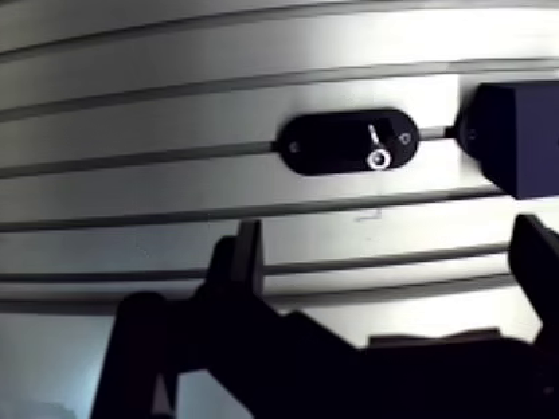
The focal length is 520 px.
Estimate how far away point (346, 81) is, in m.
0.379
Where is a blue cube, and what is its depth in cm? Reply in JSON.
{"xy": [550, 136], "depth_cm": 31.2}
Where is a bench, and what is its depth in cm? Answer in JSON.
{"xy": [135, 75], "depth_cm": 38.2}
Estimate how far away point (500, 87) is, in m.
0.330
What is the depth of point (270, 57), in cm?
37.6
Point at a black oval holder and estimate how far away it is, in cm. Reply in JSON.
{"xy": [329, 145], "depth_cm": 37.2}
